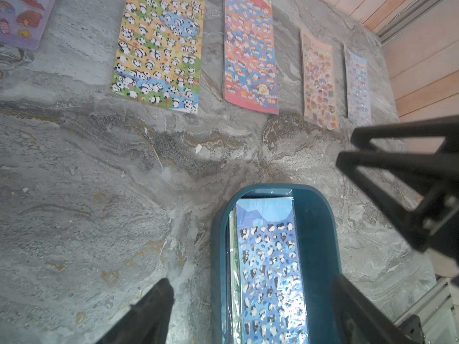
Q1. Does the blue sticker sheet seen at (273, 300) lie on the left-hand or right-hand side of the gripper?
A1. right

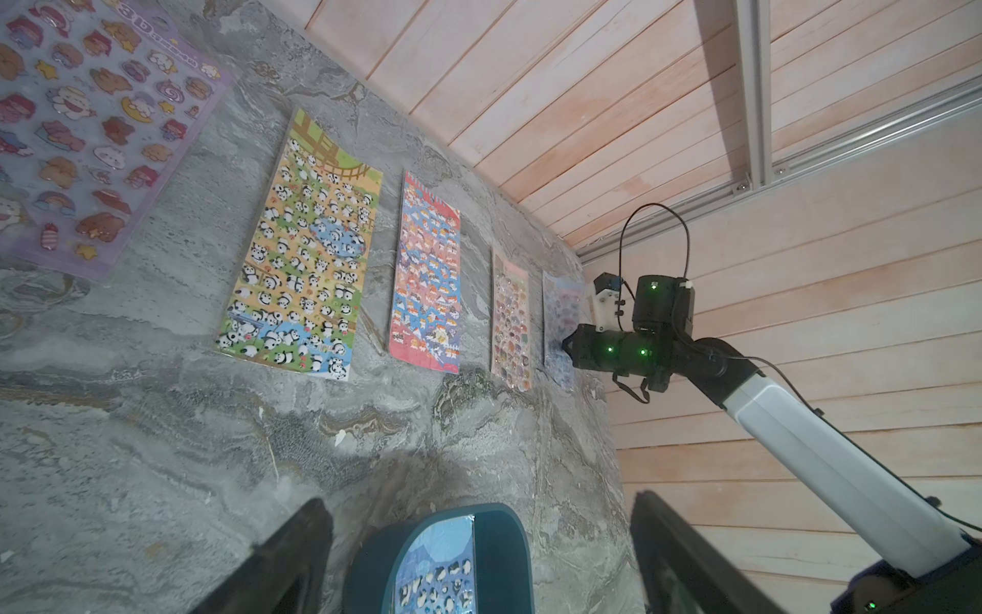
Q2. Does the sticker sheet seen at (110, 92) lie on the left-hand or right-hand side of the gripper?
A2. left

